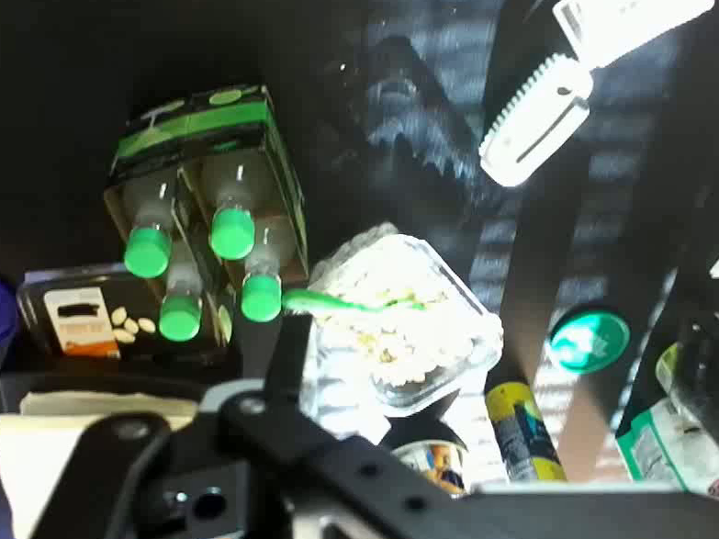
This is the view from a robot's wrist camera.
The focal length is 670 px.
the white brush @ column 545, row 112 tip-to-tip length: 110 millimetres.
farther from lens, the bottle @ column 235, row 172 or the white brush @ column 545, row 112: The white brush.
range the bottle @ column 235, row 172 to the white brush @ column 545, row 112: 239 millimetres.
